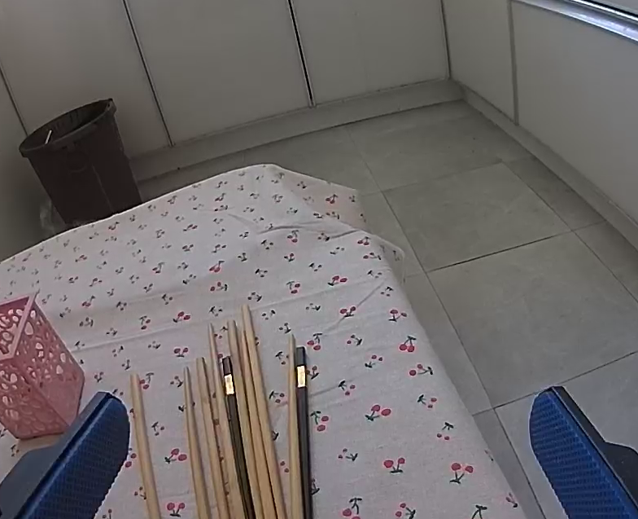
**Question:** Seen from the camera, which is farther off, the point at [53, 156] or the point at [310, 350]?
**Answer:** Looking at the point at [53, 156] and the point at [310, 350], the one further back is the point at [53, 156].

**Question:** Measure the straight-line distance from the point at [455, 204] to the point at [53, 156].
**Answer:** The real-world distance between the point at [455, 204] and the point at [53, 156] is approximately 0.889 m.

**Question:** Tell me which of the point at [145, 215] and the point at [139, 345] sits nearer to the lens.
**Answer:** Between the point at [139, 345] and the point at [145, 215], the nearer to the camera turns out to be the point at [139, 345].

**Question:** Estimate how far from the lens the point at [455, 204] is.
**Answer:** The point at [455, 204] has a depth from the camera of 0.997 m.

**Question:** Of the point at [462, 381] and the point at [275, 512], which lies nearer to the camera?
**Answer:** Of the point at [462, 381] and the point at [275, 512], the lower depth value goes to the point at [275, 512].

